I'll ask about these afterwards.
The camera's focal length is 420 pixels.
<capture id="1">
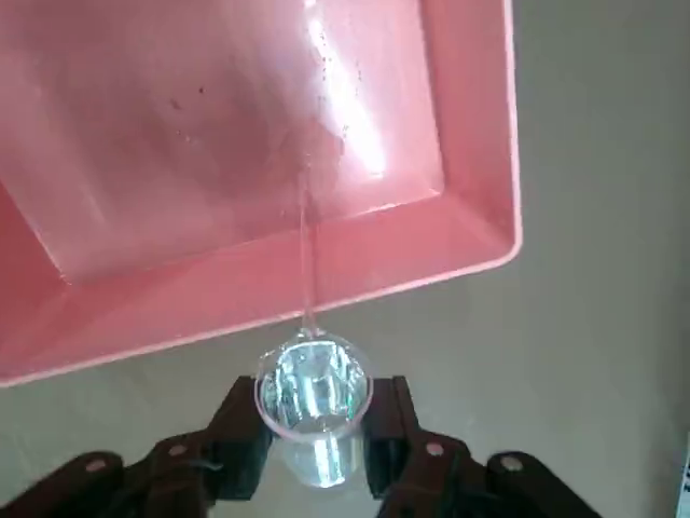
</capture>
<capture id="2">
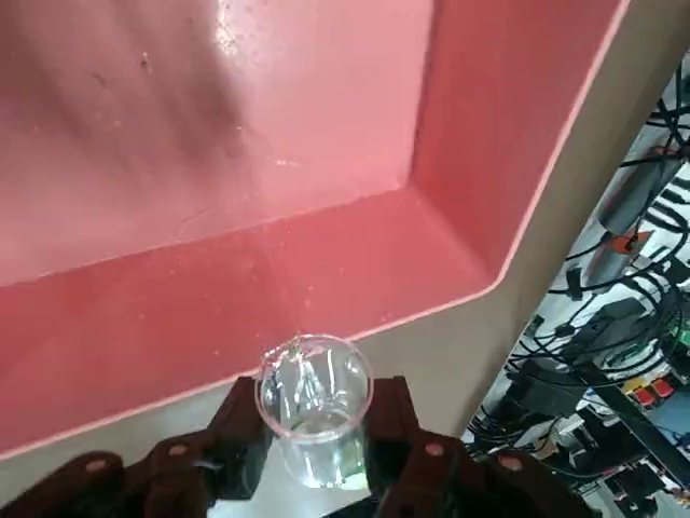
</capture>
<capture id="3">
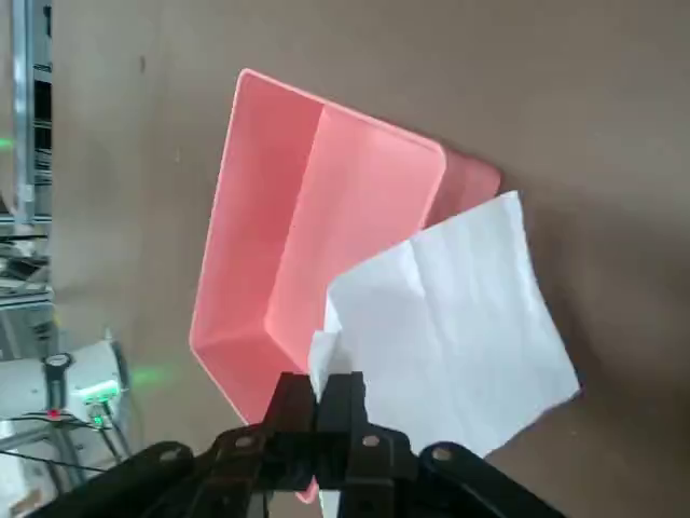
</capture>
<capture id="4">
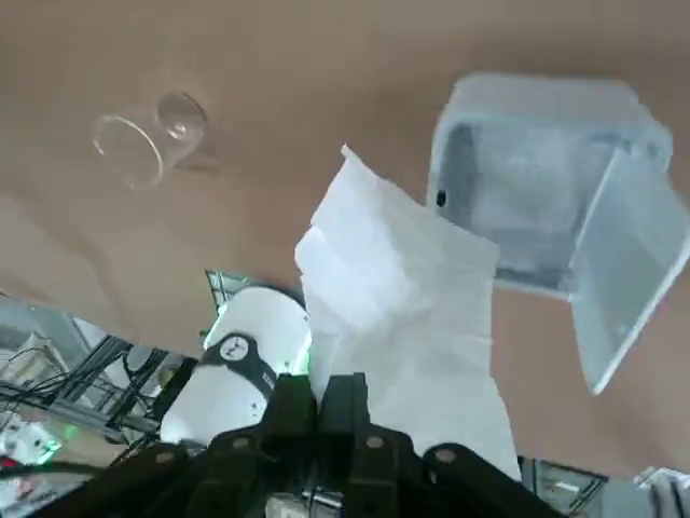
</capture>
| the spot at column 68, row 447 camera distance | 153.2 cm |
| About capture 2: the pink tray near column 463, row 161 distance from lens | 24.1 cm |
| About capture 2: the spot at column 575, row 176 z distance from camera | 39.2 cm |
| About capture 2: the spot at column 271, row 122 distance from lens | 23.1 cm |
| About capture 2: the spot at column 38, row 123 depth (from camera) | 18.6 cm |
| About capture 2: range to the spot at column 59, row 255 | 23.7 cm |
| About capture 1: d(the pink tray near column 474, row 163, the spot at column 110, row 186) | 24.6 cm |
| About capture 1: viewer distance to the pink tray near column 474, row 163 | 25.1 cm |
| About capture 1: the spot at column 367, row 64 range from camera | 27.2 cm |
